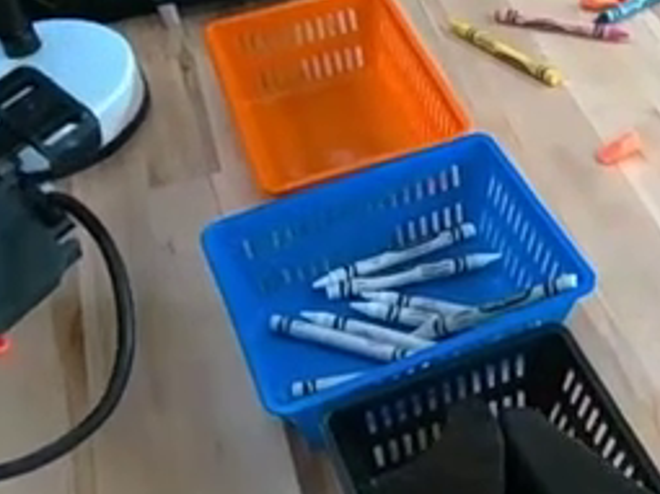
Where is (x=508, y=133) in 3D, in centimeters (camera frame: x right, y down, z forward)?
(11.0, -6.9, 51.0)

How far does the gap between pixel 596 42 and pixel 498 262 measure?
21.1 centimetres

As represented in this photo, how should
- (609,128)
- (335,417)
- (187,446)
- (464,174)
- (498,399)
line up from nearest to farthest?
(335,417) < (498,399) < (187,446) < (464,174) < (609,128)

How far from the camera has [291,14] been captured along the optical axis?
0.525 metres

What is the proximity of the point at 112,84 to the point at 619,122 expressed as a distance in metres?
0.311

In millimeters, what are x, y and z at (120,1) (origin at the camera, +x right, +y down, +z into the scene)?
(-144, -171, 619)

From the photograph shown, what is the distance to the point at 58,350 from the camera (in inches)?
17.47

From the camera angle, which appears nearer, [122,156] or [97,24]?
[122,156]

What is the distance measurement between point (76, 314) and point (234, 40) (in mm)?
188

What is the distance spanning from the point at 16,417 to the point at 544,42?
0.396 metres

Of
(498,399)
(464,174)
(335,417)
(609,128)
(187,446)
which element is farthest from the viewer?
(609,128)

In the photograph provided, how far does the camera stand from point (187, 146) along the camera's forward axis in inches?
21.09

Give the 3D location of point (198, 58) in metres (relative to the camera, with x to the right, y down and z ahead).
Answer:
(-0.087, -0.128, 0.594)

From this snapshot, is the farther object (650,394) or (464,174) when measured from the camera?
(464,174)

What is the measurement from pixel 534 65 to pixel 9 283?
34.2cm

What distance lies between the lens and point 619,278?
428 mm

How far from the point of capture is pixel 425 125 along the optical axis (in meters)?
0.495

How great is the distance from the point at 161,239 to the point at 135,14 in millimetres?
217

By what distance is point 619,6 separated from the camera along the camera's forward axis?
0.569m

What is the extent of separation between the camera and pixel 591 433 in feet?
1.107

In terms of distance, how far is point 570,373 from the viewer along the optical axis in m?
0.344

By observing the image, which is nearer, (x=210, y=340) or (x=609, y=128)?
(x=210, y=340)

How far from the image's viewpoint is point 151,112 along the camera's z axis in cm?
56.0
